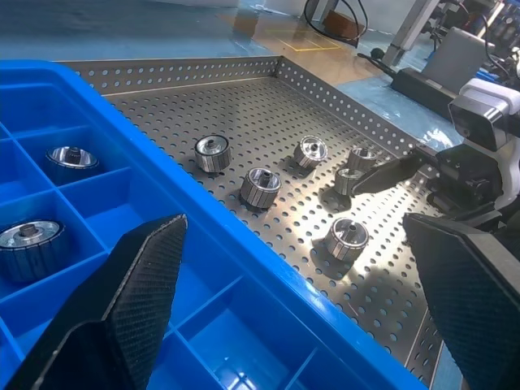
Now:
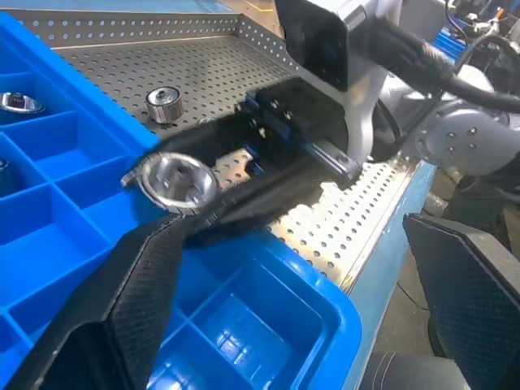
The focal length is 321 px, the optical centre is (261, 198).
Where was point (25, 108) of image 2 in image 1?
[81, 163]
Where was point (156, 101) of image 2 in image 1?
[205, 151]
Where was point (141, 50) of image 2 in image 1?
[186, 94]
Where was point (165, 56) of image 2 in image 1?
[208, 99]
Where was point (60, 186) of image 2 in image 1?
hidden
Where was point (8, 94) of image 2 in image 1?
[66, 149]
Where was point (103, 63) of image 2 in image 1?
[151, 109]
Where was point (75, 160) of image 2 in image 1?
[126, 216]
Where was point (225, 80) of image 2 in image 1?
[268, 123]
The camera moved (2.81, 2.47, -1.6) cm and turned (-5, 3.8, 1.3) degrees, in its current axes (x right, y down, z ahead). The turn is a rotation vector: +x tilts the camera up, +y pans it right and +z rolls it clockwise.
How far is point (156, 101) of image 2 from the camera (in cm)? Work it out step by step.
Match in image 1: (205, 151)
Lens distortion: small
Without the rotation = (205, 151) rotated by (5, -3.8, -1.3) degrees = (180, 123)
Disparity in x = 180 - 156 = 24 px
Pixels from centre = 180 - 261 = -81 px
Depth = (focal length * move right - pixels from centre * move ahead) / disparity = (321 * 2.81 - (-81) * (-1.6)) / 24 = (902.01 - 129.6) / 24 = 772.41 / 24 = 32.2 cm
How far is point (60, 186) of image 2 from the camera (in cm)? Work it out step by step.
Match in image 1: hidden, so can't triangulate
Depth by eye ~ 18.8 cm
